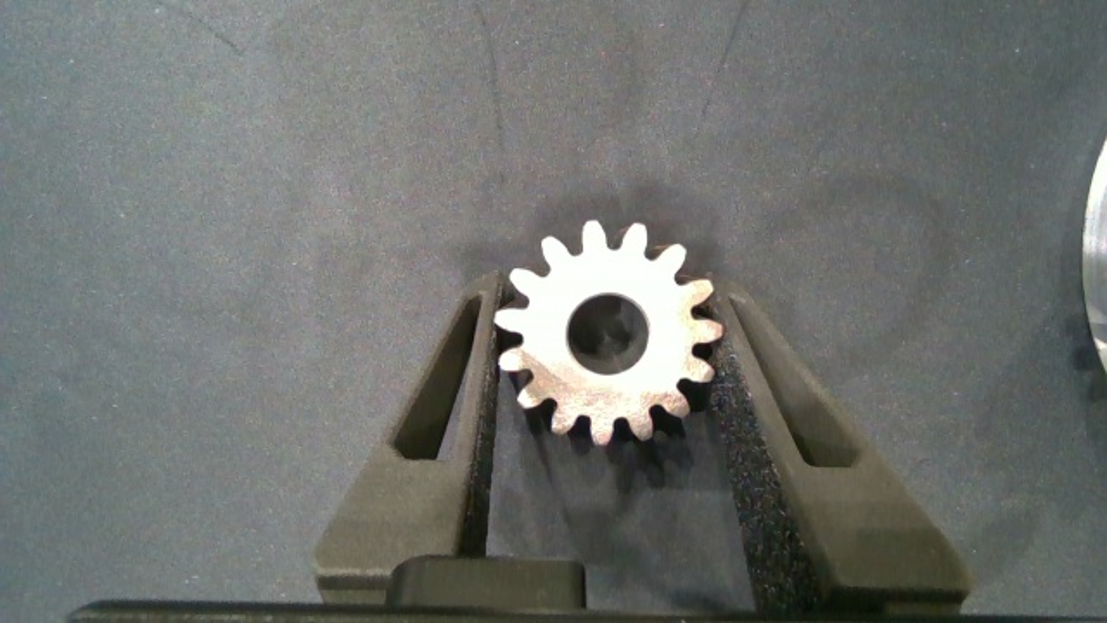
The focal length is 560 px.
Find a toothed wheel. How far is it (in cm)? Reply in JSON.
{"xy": [609, 329], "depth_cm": 12.4}
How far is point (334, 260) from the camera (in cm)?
13.2
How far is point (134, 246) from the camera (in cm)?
13.4
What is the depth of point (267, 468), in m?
0.14
